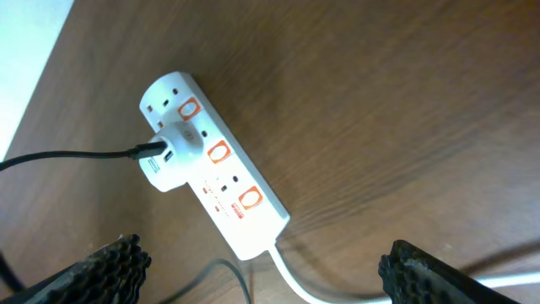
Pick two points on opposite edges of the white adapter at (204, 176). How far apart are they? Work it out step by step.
True size: about 20.8 cm
Edges: (145, 93), (259, 254)
Size in pixels = sqrt((259 - 145)^2 + (254 - 93)^2) = 197 px
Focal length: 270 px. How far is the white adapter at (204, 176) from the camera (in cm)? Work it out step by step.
Distance from the camera = focal length * true size / size in pixels = 270 * 20.8 / 197 = 28.5 cm
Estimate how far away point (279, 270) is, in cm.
27.0
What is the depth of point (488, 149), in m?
0.197
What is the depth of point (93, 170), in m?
0.403
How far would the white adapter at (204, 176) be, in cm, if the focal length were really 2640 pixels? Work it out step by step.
Distance from the camera = focal length * true size / size in pixels = 2640 * 20.8 / 197 = 278.7 cm
